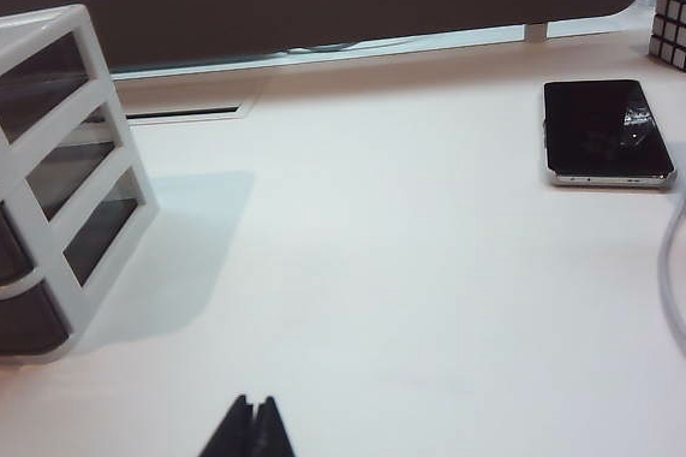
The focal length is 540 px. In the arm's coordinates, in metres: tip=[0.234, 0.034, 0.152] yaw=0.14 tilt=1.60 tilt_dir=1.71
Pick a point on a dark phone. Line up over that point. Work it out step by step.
Dark phone: pixel (604, 132)
Where the gripper would land: below the image
Error right in the image ≈ 0.211 m
Error up in the image ≈ 0.325 m
Image right, in the arm's axes = (cos(yaw), sin(yaw)) = (cos(0.14), sin(0.14)) = (0.990, 0.140)
Image up, in the arm's axes = (-sin(yaw), cos(yaw)) = (-0.140, 0.990)
Move = error right · image right + error up · image up = 0.211 · (0.990, 0.140) + 0.325 · (-0.140, 0.990) = (0.163, 0.351) m
Target = tip + move = (0.234, 0.034) + (0.163, 0.351) = (0.397, 0.385) m
Length of the move = √(0.163² + 0.351²) = 0.387 m
Lined up to begin with (within 0.02 m)? 0.387 ≥ 0.02, so no
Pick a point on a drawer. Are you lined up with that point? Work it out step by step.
Drawer: pixel (15, 185)
Where the gripper would land: below the image
Error right in the image ≈ -0.148 m
Error up in the image ≈ 0.178 m
Image right, in the arm's axes = (cos(yaw), sin(yaw)) = (cos(0.14), sin(0.14)) = (0.990, 0.140)
Image up, in the arm's axes = (-sin(yaw), cos(yaw)) = (-0.140, 0.990)
Move = error right · image right + error up · image up = -0.148 · (0.990, 0.140) + 0.178 · (-0.140, 0.990) = (-0.171, 0.155) m
Target = tip + move = (0.234, 0.034) + (-0.171, 0.155) = (0.063, 0.189) m
Length of the move = √((-0.171)² + 0.155²) = 0.231 m
Lined up (within 0.02 m)? 0.231 ≥ 0.02, so no
